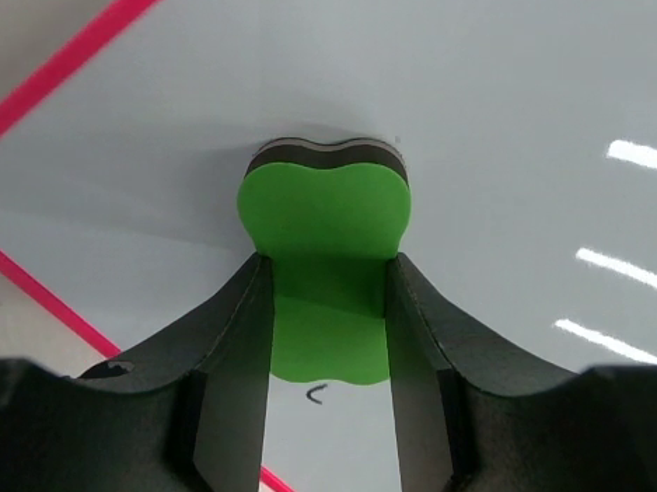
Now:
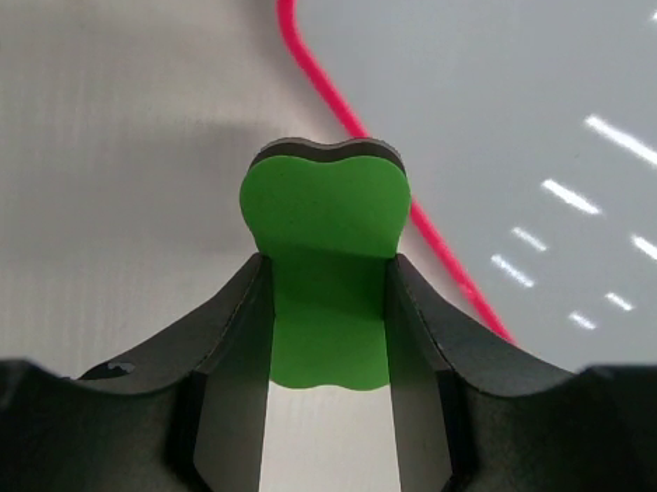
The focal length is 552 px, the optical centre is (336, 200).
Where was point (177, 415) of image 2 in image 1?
on the gripper
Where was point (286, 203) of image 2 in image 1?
moved
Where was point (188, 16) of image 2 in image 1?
out of view
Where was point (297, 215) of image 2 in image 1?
moved
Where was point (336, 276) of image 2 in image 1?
moved
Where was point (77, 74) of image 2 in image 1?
out of view
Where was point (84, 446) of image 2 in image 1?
on the gripper
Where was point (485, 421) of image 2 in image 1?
on the gripper
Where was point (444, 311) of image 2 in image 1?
on the gripper
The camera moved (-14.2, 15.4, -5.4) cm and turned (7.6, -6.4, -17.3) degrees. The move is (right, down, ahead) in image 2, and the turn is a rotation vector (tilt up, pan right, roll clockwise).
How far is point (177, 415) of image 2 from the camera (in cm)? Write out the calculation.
Same point in image 1: it moves with the camera, so can't triangulate
Depth: about 5.6 cm
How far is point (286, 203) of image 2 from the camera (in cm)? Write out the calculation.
Same point in image 1: it moved, so can't triangulate
Depth: about 13.1 cm
